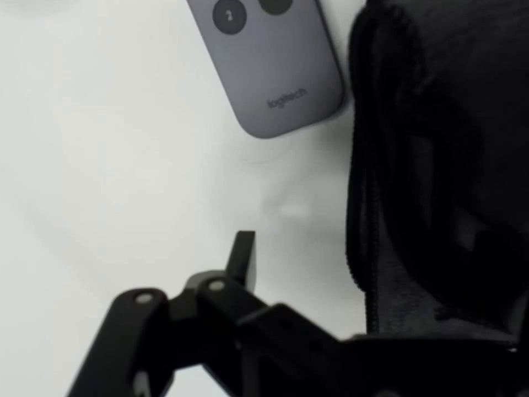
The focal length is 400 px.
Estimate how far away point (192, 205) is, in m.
0.198
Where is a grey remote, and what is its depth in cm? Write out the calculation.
Pixel: (282, 71)
Opposite edges: (218, 73), (330, 35)
Size in the image = sqrt((330 - 218)**2 + (73 - 35)**2) = 118 px
Actual size ~ 4.8 cm
Depth = focal length * actual size / size in the image = 400 * 4.8 / 118 = 16.3 cm
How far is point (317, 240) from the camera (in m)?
0.198
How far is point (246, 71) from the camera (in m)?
0.166
